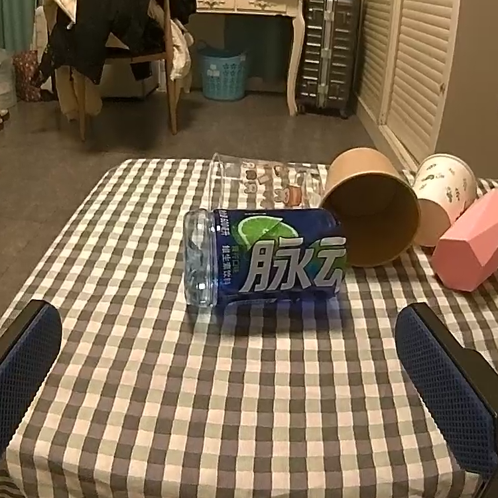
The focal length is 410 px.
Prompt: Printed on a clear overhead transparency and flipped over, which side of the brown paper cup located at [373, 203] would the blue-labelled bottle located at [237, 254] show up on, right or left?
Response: right

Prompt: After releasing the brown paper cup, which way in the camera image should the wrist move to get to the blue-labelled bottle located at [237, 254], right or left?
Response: left

